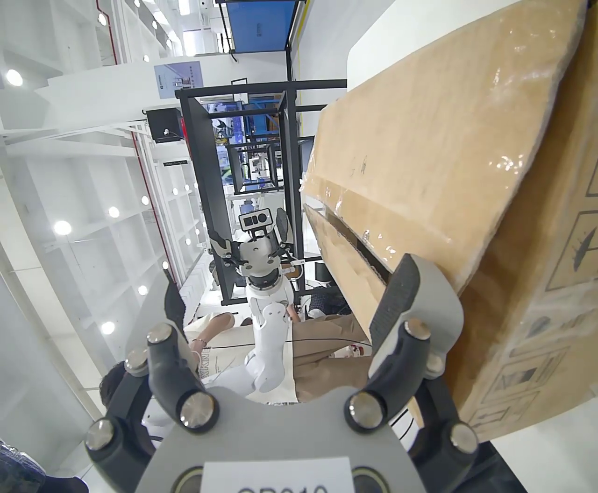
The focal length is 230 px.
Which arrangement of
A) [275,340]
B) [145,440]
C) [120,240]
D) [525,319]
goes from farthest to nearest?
[120,240] → [275,340] → [525,319] → [145,440]

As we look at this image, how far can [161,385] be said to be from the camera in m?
0.065

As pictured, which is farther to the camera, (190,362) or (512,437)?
(512,437)

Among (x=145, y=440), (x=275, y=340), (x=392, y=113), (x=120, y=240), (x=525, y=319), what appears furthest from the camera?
(x=120, y=240)

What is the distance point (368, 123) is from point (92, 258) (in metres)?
4.766

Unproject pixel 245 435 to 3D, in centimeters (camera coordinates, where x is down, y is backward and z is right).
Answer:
(4.4, -5.3, -1.1)

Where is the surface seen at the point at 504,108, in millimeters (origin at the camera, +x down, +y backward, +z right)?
(-48, -70, 72)

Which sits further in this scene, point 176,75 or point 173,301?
point 176,75

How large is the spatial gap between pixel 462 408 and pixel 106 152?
5.390 metres

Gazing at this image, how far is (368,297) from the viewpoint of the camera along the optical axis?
17.2 cm

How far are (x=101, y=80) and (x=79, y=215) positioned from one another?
6.646 ft

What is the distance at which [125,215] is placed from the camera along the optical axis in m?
4.288

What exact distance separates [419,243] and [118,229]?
17.202ft

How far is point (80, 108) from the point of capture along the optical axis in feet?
9.265

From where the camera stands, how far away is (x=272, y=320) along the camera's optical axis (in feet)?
1.596

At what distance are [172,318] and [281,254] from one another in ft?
0.981

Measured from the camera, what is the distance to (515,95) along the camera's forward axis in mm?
66

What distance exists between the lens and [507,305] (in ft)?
0.306

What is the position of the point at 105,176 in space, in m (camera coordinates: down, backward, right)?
(-1.317, -3.946, -3.396)

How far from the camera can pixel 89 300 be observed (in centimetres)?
342.7

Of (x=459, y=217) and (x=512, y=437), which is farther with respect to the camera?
(x=512, y=437)

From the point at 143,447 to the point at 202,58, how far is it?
150.53 inches

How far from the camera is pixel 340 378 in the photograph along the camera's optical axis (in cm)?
89.0
